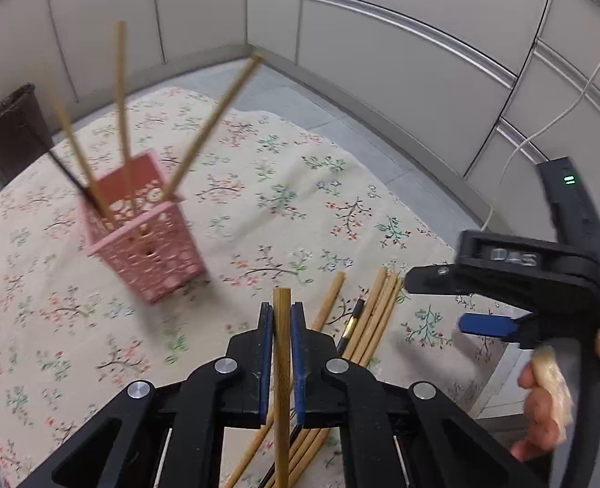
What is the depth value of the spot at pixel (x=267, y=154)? Approx. 13.8 inches.
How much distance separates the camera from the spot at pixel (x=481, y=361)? Approx. 8.8 inches.
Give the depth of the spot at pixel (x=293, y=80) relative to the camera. Approx. 40.4 inches.
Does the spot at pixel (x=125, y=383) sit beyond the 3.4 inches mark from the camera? Yep.
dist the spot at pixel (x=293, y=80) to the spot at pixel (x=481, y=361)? Approx. 45.3 inches.
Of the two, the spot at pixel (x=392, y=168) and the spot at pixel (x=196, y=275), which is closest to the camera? The spot at pixel (x=196, y=275).
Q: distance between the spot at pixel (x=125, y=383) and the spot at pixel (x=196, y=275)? Approx. 4.9 inches.
